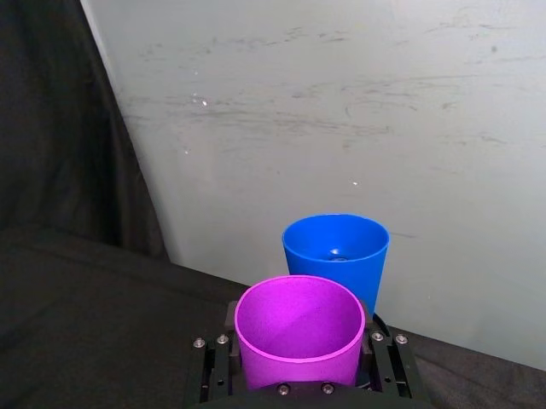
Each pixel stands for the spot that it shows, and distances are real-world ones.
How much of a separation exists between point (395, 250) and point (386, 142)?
20.6 cm

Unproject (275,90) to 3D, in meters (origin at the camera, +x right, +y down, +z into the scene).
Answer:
(0.006, -0.206, 0.604)

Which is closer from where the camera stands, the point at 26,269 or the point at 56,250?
the point at 26,269

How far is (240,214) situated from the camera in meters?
0.792

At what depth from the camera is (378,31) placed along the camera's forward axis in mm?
479

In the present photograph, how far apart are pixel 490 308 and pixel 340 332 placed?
0.563 meters

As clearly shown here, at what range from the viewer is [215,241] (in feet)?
2.902

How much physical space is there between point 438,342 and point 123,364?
32.5 centimetres

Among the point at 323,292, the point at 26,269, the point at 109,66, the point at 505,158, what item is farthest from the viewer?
the point at 109,66

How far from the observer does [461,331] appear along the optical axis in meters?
0.628

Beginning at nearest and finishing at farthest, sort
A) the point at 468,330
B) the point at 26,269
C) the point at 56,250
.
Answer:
1. the point at 26,269
2. the point at 56,250
3. the point at 468,330

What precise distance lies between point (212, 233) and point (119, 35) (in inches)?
19.95

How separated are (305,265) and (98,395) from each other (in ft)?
0.870

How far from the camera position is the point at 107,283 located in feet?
1.575

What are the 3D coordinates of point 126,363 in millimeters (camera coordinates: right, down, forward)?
(-153, 167, 351)

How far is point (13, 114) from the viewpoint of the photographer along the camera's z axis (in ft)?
2.086

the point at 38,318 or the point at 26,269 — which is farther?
the point at 26,269

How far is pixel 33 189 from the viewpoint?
691 millimetres

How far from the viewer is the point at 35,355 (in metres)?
0.372

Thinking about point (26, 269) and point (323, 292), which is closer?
point (323, 292)

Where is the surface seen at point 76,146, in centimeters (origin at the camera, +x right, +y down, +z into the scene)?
(-43.7, -12.9, 74.2)

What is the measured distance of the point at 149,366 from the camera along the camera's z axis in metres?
0.343

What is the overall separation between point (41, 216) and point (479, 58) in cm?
84.4
